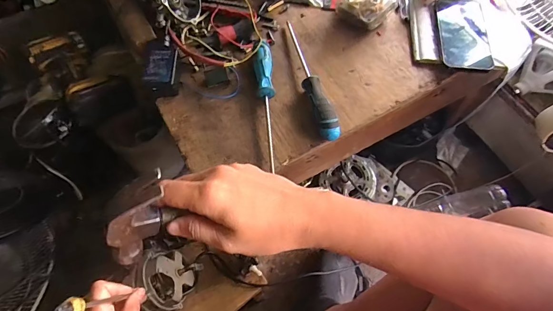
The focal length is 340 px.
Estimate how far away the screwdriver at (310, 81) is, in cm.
55.2
